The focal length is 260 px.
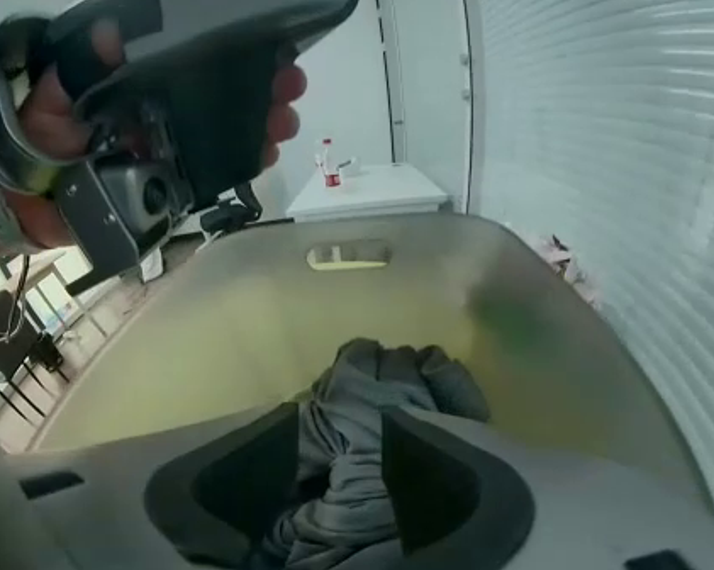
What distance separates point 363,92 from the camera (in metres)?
2.16

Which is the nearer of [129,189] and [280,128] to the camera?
[129,189]

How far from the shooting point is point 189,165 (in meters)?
0.11

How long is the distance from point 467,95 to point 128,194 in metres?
0.80

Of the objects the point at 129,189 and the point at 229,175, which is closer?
the point at 129,189

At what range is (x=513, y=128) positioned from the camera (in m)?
0.46

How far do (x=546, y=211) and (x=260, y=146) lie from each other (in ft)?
1.64

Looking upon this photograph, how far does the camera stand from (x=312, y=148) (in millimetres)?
2472

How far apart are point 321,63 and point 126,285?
3.12 meters

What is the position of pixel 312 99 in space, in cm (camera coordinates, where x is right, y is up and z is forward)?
(-41.4, 185.6, 219.1)

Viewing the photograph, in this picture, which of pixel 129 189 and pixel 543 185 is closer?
pixel 129 189

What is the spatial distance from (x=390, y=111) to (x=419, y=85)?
145.9 centimetres

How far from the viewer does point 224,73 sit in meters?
0.08

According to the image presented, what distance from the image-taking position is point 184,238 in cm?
305.0

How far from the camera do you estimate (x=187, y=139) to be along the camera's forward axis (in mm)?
100

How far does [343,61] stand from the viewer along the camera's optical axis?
1.99 meters

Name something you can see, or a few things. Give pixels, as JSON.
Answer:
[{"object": "grey laundry", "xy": [392, 368]}, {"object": "basket", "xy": [472, 289]}]

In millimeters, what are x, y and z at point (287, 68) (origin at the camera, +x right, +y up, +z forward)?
(-30, 98, 93)
